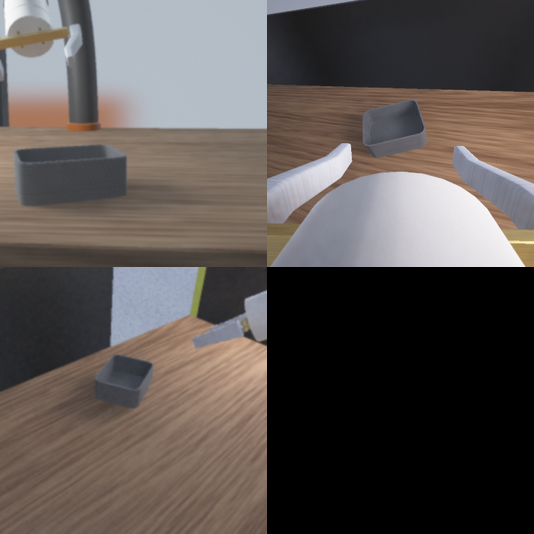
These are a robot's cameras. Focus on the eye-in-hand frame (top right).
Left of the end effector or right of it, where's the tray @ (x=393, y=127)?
left
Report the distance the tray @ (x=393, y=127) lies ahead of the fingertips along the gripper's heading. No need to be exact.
approximately 0.21 metres
